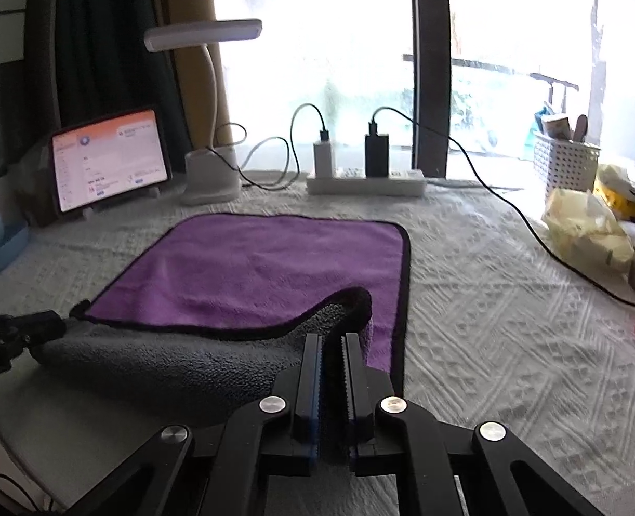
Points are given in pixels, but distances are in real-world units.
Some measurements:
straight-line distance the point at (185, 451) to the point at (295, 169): 67.2cm
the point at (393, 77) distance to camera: 59.0cm
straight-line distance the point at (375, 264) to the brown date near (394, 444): no brown date visible
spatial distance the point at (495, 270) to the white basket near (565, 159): 26.7cm
